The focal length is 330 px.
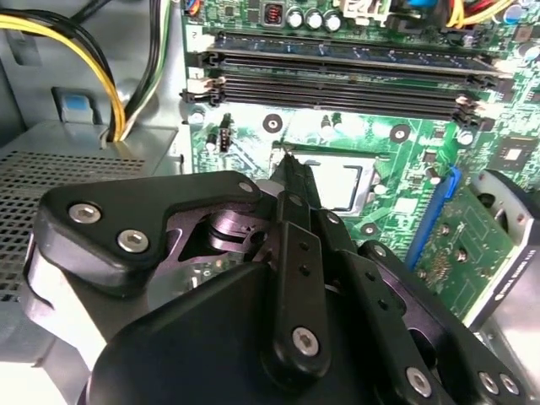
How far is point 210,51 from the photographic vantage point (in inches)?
6.22

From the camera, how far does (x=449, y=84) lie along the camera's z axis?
17.7 centimetres

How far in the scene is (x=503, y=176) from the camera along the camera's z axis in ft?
0.57

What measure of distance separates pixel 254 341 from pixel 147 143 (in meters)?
0.16

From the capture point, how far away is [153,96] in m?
0.20

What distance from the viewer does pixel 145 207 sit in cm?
8.1

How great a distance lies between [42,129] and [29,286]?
15.9 centimetres

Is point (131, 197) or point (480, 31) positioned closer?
point (131, 197)

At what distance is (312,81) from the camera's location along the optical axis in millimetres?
176

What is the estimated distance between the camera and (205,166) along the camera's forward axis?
0.707ft

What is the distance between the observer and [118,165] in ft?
0.56

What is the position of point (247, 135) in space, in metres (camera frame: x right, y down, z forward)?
(-0.013, -0.039, 0.201)

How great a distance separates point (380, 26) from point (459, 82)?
52mm

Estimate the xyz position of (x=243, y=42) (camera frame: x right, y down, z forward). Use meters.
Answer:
(-0.012, -0.073, 0.152)

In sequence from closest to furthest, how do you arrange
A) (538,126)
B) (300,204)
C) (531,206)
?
(300,204)
(531,206)
(538,126)

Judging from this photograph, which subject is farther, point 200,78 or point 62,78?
point 62,78

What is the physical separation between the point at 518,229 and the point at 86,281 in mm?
176

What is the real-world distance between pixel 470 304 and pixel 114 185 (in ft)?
0.61

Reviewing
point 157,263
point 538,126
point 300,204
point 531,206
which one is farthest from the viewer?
point 538,126

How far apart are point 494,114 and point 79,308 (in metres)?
0.20

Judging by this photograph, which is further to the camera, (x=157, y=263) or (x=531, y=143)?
(x=531, y=143)

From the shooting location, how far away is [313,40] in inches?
6.33

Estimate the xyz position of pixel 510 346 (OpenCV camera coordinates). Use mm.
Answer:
(193, 117, 264)
